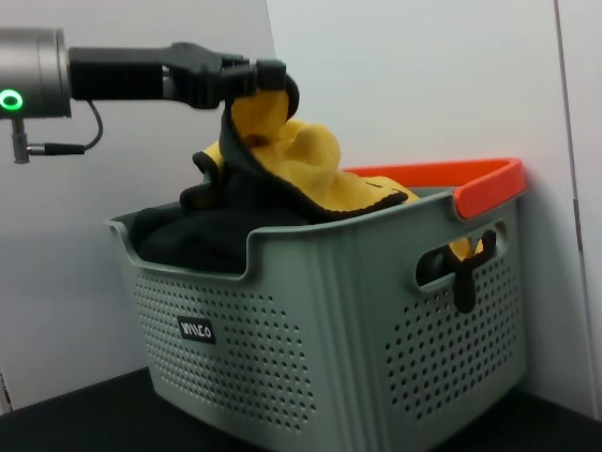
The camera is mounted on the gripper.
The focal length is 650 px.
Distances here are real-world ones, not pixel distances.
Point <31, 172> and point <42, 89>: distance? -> roughly 0.329 meters
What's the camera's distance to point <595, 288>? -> roughly 0.537 meters
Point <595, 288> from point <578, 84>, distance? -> roughly 0.168 meters
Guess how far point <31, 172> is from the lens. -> roughly 0.698 meters
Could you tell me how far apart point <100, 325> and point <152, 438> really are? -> roughly 0.198 meters
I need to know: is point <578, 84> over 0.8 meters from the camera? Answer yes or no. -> no
